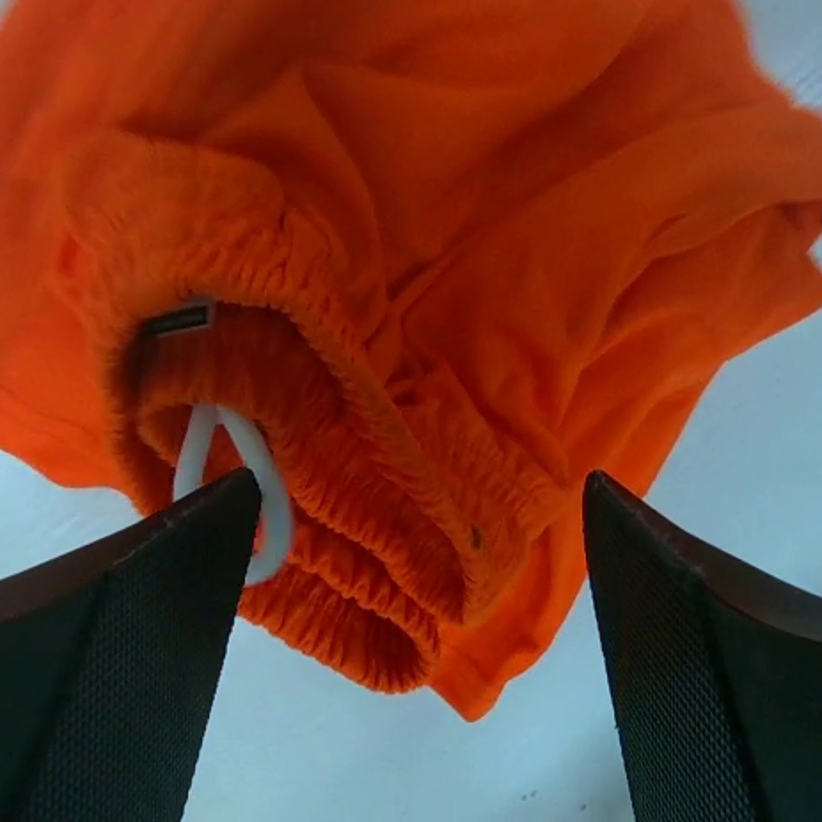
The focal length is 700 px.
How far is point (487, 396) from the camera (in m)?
0.219
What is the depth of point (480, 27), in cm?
18.5
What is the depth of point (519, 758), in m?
0.348
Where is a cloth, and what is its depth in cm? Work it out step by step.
Pixel: (485, 213)
Edges: (1, 25), (688, 414)
Apparent size = √((688 - 1)² + (414 - 25)²) = 789 px
Physical size ≈ 25.1 cm
Distance from the camera = focal length × physical size / apparent size = 700 × 25.1 / 789 = 22.3 cm
